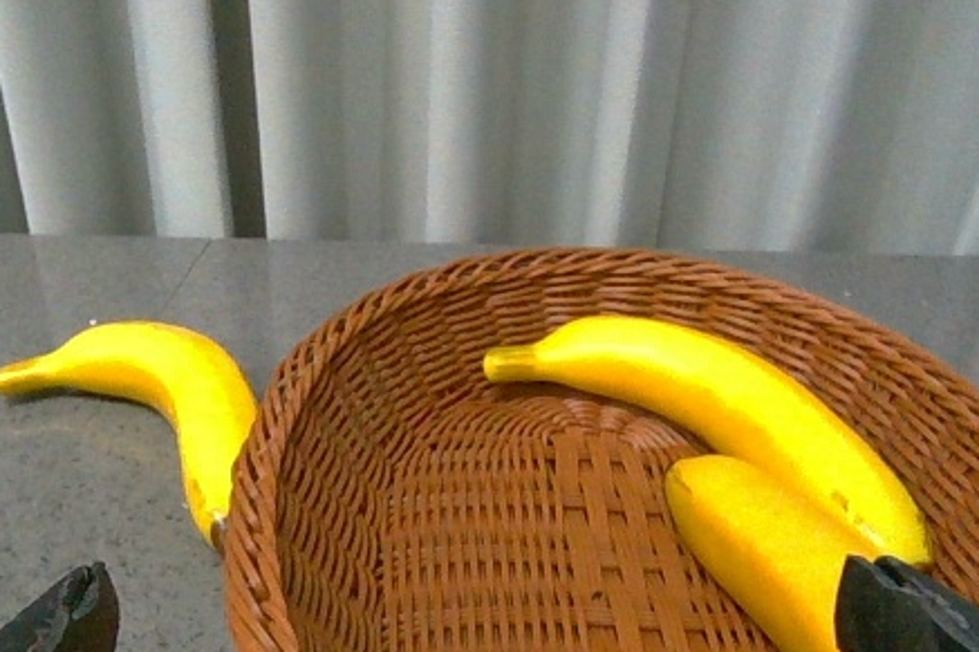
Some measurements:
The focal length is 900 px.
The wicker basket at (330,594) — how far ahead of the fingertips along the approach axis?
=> 13.7 cm along the approach axis.
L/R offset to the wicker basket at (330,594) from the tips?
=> From here, 2.4 cm to the left.
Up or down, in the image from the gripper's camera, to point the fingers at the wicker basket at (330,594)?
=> Head down to aim at the wicker basket at (330,594).
